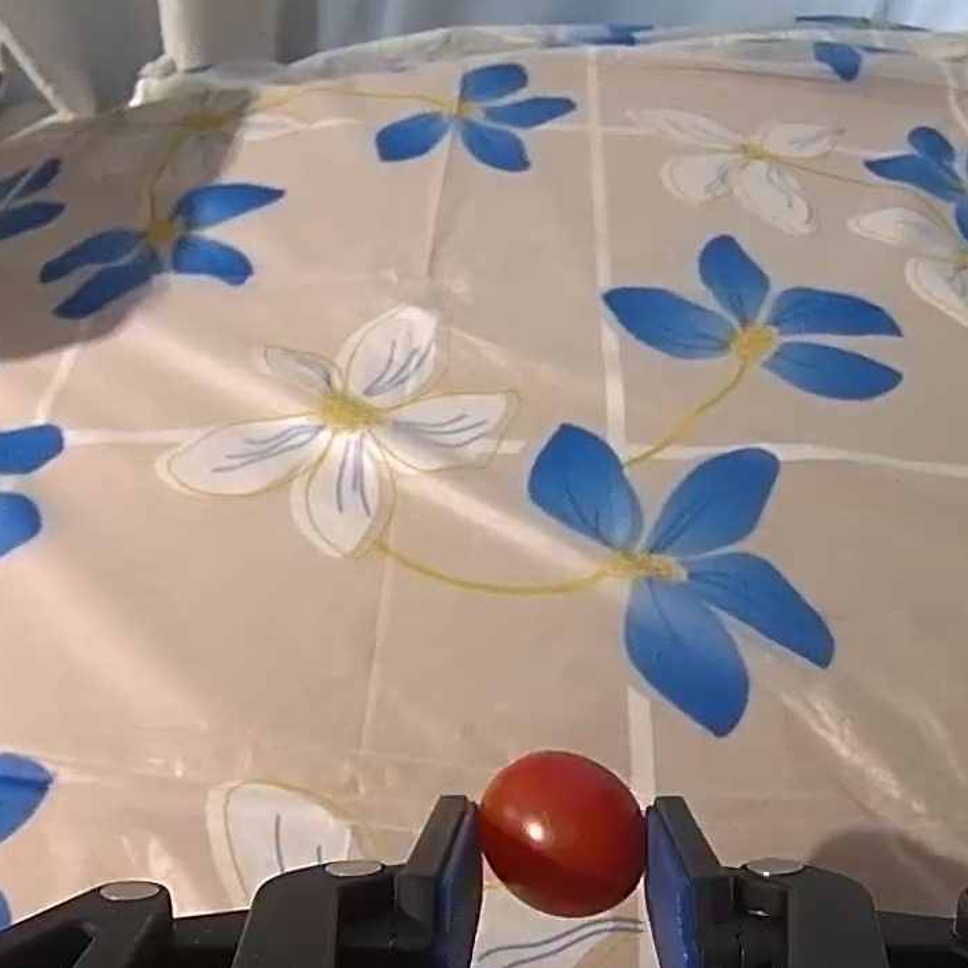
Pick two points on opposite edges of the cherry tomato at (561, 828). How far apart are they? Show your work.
Physical size ≈ 2.3 cm
Opposite edges: (561, 751), (561, 915)
Size in the image = 915 − 751 = 164 px
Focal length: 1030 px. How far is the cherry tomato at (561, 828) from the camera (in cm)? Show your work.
Distance = focal length × physical size / size in the image = 1030 × 2.3 / 164 = 14.4 cm
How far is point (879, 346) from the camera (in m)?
0.361
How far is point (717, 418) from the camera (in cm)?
33.4
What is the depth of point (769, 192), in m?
0.427
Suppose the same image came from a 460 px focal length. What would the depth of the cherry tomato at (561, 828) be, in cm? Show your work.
Distance = focal length × physical size / size in the image = 460 × 2.3 / 164 = 6.5 cm
